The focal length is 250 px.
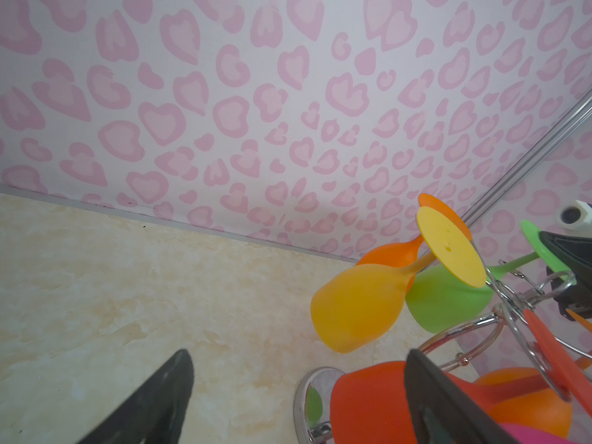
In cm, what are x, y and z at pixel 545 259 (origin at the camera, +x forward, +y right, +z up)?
(28.0, 28.1, -4.0)

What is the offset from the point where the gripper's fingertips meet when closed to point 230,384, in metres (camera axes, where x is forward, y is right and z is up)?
(0.276, -0.097, -0.175)

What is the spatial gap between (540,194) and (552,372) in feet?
2.619

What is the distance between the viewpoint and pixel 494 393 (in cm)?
17.3

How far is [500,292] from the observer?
0.241 m

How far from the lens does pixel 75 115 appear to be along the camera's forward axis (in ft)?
1.312

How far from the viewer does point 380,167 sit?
2.054 ft

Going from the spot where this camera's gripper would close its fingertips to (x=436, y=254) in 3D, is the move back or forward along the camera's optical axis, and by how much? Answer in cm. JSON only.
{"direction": "forward", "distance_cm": 9.4}

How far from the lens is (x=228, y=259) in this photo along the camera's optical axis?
54.0cm

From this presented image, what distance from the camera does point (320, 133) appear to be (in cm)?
53.1

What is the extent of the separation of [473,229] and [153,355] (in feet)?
3.065

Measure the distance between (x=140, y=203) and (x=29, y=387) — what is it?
324 millimetres

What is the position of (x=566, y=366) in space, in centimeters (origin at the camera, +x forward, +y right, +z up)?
(13.7, 14.9, -7.5)

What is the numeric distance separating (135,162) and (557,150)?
41.24 inches

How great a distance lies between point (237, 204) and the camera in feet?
1.915

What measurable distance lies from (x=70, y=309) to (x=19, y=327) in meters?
0.047

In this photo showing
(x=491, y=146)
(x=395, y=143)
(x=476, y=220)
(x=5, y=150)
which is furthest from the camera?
(x=476, y=220)

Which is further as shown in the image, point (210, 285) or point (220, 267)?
point (220, 267)

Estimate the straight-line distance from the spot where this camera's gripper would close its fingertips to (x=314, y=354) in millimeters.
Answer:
425

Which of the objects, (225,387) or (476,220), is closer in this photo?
(225,387)

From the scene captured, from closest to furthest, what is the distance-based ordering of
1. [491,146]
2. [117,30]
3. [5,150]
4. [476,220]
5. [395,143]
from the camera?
[117,30] < [5,150] < [395,143] < [491,146] < [476,220]

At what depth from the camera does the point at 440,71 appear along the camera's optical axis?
0.518 m

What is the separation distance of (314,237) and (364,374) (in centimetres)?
49.0

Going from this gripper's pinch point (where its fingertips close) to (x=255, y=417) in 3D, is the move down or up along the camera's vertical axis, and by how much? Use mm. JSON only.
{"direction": "down", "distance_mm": 210}

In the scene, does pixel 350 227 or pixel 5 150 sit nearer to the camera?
pixel 5 150

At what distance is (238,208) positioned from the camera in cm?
58.9

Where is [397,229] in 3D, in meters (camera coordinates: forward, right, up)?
(0.793, 0.321, -0.022)
